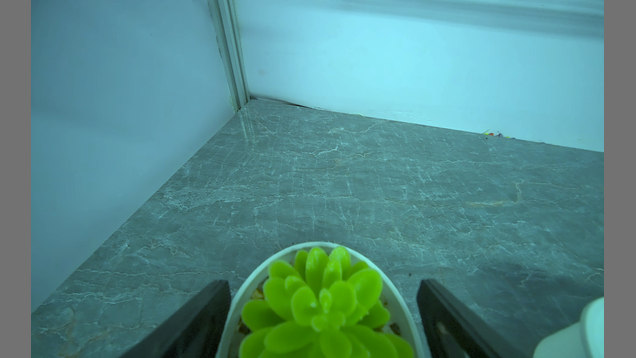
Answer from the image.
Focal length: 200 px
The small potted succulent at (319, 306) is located 2 centimetres from the end effector's fingertips.
